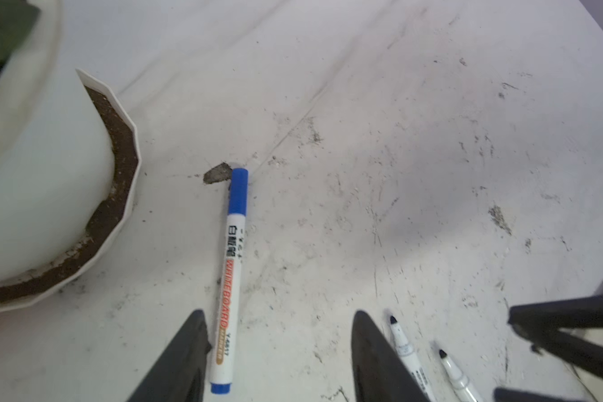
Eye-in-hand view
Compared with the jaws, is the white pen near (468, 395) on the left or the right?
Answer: Right
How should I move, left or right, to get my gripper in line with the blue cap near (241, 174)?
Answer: Left
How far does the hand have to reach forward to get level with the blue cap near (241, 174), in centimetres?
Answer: 14.2 cm
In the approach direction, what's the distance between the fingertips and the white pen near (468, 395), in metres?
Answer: 0.056 m
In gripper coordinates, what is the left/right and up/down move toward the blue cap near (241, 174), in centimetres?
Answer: Left 3.3 cm, down 3.0 cm
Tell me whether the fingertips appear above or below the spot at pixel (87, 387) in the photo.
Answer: Above
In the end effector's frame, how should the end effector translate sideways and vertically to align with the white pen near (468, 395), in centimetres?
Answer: Right 13.0 cm, down 14.8 cm
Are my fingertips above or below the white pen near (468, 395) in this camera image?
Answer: Above
